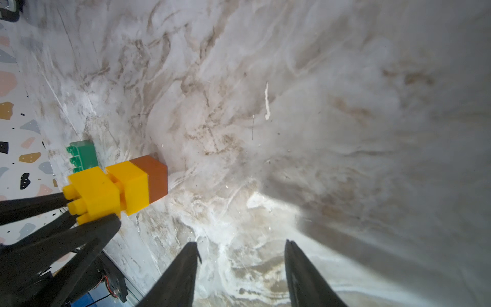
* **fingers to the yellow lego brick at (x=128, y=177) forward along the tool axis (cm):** 5.4
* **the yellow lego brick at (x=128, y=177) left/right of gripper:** left
